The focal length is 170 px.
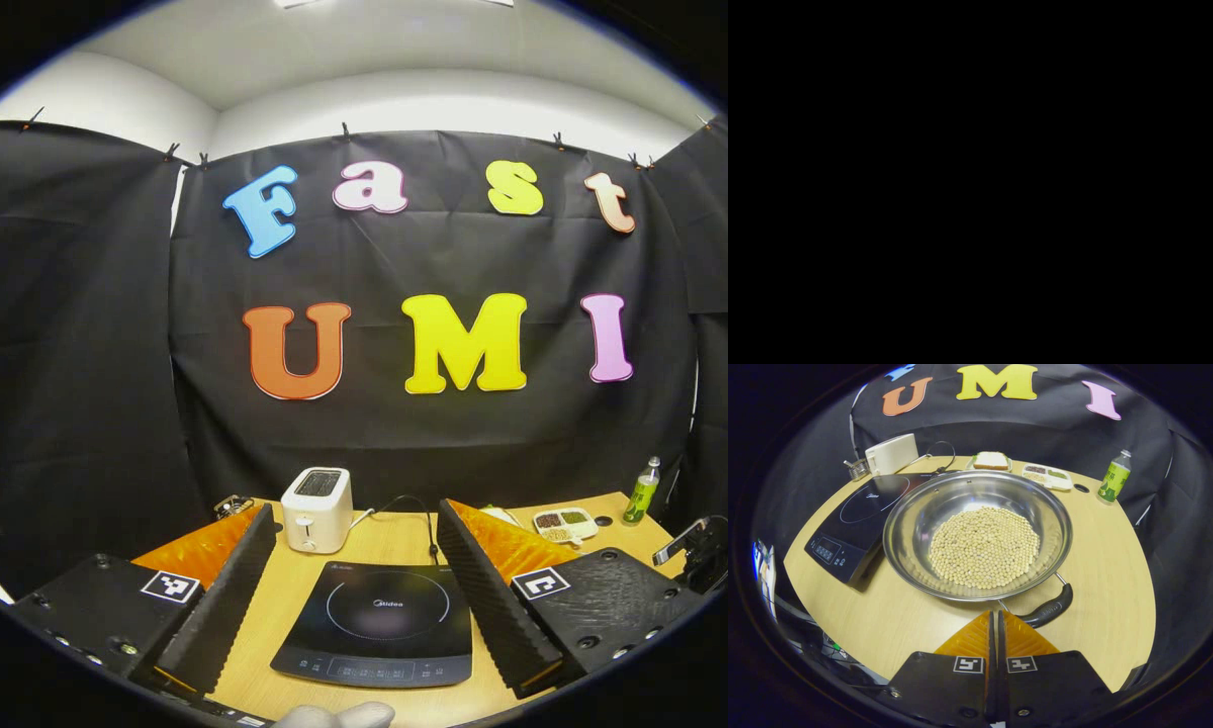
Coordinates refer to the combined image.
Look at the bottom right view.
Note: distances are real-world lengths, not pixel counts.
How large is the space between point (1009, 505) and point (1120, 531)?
0.304 meters

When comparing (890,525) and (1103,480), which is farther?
(1103,480)

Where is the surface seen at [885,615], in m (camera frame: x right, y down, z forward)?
(-0.134, 0.117, 0.204)

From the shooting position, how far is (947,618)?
201mm

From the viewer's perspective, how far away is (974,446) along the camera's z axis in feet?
2.127

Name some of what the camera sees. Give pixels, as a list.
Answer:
- pot (977,533)

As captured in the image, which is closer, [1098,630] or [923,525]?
[1098,630]

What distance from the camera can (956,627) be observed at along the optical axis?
0.192 m

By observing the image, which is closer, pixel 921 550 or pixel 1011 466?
pixel 921 550

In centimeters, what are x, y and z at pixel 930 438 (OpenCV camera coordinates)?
(-22.9, -61.5, 64.0)

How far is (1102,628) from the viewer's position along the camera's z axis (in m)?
0.153

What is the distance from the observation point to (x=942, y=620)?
0.200 meters

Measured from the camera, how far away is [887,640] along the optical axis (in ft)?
0.584

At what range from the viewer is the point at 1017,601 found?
0.682ft

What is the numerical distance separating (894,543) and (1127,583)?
415 mm

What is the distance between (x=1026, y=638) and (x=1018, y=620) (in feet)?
0.086

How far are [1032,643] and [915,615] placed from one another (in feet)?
0.584

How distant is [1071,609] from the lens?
0.187 metres
